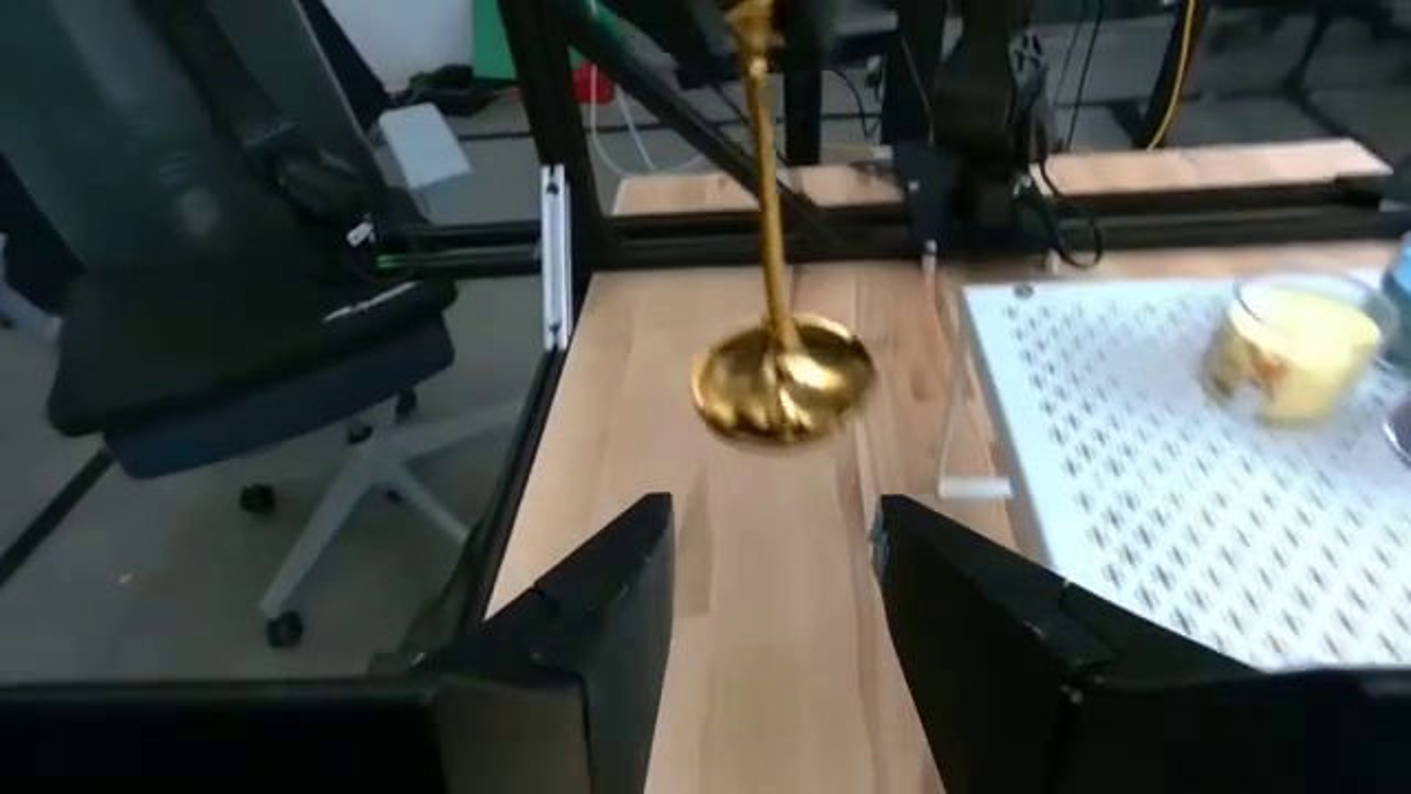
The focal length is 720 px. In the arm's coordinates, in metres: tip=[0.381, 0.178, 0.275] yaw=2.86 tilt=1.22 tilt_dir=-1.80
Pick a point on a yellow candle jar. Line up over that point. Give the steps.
Yellow candle jar: at (1310, 320)
Spot straight below the gripper: below the picture
Error right in the picture ≈ 0.203 m
Error up in the picture ≈ 0.154 m
Picture right, in the arm's axes = (cos(yaw), sin(yaw)) = (cos(2.86), sin(2.86)) = (-0.961, 0.278)
Picture up, in the arm's axes = (-sin(yaw), cos(yaw)) = (-0.278, -0.961)
Move = error right × picture right + error up × picture up = 0.203 × (-0.961, 0.278) + 0.154 × (-0.278, -0.961) = (-0.238, -0.092) m
Target = tip + move = (0.381, 0.178) + (-0.238, -0.092) = (0.143, 0.086) m
Length of the move = √((-0.238)² + (-0.092)²) = 0.255 m
Lined up before the move (within 0.02 m)? 0.255 ≥ 0.02, so no
